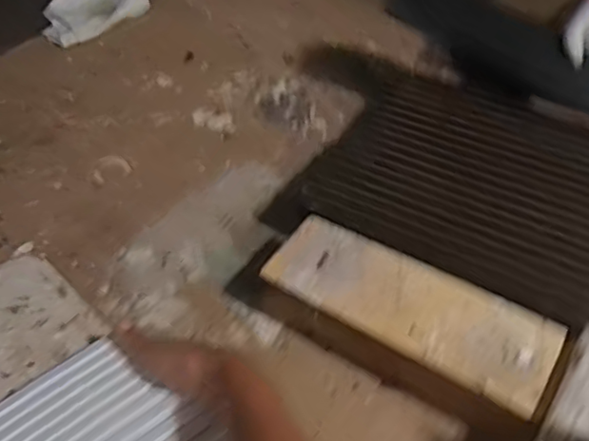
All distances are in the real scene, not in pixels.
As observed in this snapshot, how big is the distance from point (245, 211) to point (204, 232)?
2.57 inches

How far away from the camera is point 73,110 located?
893 mm

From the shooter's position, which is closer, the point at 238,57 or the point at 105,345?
the point at 105,345

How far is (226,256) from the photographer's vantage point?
780 millimetres

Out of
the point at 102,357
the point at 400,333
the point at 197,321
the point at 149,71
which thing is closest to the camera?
the point at 102,357

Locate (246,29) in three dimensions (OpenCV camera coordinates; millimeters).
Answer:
(-79, -322, 1051)

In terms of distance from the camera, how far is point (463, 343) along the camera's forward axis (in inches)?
24.22

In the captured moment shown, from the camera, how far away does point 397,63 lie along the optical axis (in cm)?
101.0

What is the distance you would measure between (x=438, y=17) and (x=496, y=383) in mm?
629

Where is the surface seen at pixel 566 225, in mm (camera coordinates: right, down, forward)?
(325, 6, 714)

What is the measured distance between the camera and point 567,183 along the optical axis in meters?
0.75

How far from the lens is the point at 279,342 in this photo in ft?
2.29

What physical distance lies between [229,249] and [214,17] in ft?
1.52

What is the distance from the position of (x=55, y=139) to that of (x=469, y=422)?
0.65m

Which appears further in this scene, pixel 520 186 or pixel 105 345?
pixel 520 186

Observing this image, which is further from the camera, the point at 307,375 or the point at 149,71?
the point at 149,71

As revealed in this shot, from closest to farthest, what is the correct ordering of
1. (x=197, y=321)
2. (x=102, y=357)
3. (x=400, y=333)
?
1. (x=102, y=357)
2. (x=400, y=333)
3. (x=197, y=321)

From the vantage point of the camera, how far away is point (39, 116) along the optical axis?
2.873ft

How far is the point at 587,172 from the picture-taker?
2.483 ft

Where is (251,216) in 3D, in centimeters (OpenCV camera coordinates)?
(-5.6, -0.5, 82.1)

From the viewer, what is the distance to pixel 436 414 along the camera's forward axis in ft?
2.11

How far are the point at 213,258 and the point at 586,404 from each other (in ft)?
1.48

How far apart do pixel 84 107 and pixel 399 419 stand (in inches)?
24.12
